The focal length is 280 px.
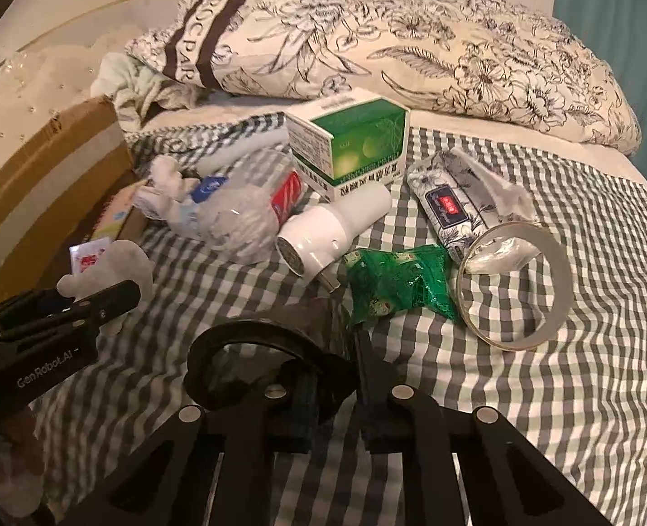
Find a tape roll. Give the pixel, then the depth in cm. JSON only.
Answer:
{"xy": [515, 287], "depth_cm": 18.2}

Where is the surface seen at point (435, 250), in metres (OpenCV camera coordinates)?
(0.084, -0.009, 0.198)

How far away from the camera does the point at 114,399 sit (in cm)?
14.7

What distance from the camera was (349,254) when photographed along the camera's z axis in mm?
215

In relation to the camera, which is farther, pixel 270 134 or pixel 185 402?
pixel 270 134

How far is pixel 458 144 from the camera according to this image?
1.018ft

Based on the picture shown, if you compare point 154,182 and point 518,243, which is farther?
point 154,182

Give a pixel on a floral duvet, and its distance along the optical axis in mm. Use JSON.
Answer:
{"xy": [428, 51], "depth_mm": 311}

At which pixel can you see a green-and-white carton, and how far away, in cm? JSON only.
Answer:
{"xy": [351, 147], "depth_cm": 20.9}

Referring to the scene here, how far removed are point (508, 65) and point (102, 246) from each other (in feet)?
1.98

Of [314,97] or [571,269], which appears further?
[314,97]

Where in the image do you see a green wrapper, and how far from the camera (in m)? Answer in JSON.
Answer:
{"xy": [397, 282], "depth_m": 0.174}

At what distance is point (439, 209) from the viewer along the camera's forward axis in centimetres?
21.2

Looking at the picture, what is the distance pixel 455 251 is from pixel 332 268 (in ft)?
0.31

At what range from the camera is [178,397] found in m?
0.15

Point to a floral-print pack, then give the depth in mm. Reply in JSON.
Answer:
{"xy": [451, 201], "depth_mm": 212}

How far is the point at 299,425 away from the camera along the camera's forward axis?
6.4 centimetres

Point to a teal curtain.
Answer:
(631, 29)

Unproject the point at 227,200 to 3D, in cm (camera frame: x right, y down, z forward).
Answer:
(-7.5, -4.9, 20.6)

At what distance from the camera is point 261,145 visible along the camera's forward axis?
0.33 m

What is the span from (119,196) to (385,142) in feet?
0.99

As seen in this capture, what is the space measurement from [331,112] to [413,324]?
0.18m

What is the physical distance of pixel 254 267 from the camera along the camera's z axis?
8.51 inches
